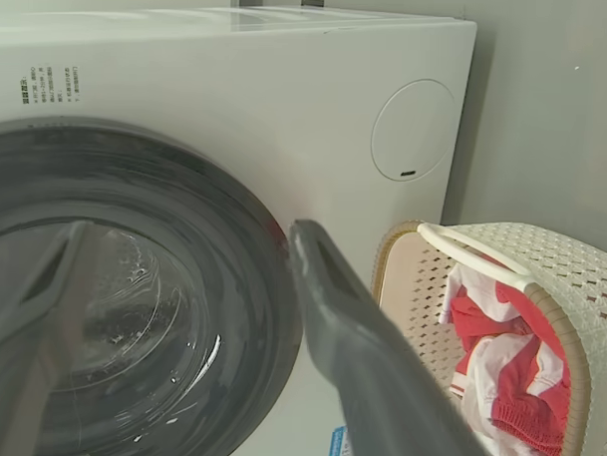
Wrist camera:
[INFO] the spot at column 486, row 93/the spot at column 567, row 288 farther from lens: the spot at column 486, row 93
[INFO] depth gap the spot at column 509, row 327 vs the spot at column 69, row 159: 0.148 m
[INFO] camera-nearest of the spot at column 583, row 124 and the spot at column 127, row 56: the spot at column 127, row 56
